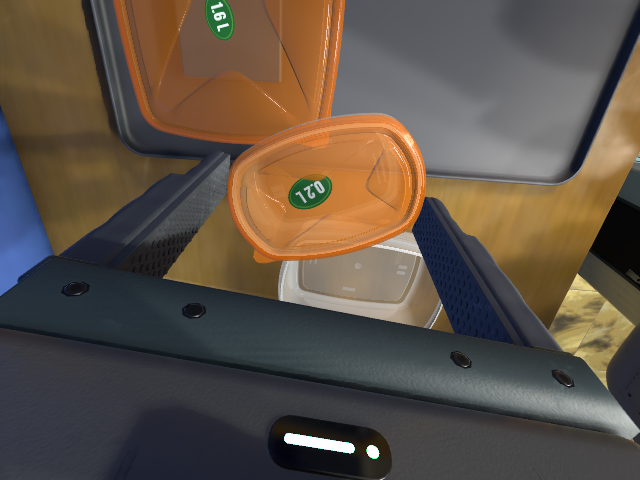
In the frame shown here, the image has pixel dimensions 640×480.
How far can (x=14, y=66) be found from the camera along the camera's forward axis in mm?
284

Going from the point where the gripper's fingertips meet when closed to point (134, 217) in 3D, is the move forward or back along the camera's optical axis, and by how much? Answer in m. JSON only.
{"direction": "back", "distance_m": 0.089}

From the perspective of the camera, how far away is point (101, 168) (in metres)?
0.323

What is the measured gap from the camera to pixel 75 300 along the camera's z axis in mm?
67

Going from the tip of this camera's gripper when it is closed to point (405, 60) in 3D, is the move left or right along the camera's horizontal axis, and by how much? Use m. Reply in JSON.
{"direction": "right", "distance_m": 0.064}

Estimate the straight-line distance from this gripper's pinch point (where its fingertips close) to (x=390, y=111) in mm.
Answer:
125

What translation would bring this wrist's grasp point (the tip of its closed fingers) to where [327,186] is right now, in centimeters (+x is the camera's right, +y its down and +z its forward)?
(0.1, -0.3, -0.7)

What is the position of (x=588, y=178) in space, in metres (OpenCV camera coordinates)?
(0.243, -0.056, 0.311)

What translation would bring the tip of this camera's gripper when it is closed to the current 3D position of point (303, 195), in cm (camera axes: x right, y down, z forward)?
(-1.3, 0.1, -0.4)

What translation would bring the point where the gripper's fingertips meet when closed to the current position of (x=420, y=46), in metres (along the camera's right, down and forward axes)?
(0.074, -0.121, 0.056)

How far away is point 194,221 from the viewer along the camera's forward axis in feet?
0.501

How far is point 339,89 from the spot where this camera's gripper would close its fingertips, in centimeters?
12.0

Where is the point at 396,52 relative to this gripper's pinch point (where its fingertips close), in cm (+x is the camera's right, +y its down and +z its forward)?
(5.6, -11.7, 5.9)

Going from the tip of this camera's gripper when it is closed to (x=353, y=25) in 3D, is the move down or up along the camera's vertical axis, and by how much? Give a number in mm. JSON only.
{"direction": "up", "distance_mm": 134}

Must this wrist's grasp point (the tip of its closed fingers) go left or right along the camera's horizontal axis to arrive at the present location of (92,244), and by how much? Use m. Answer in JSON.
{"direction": "left", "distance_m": 0.069}

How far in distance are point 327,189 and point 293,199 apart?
0.83 inches

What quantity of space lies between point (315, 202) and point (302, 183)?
14 millimetres

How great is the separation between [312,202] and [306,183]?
1.2 cm

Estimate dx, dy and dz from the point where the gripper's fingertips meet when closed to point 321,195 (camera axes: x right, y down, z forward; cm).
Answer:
(-0.2, 0.2, -0.5)

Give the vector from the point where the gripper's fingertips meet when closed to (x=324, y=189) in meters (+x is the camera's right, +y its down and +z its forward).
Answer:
(0.000, -0.002, -0.007)
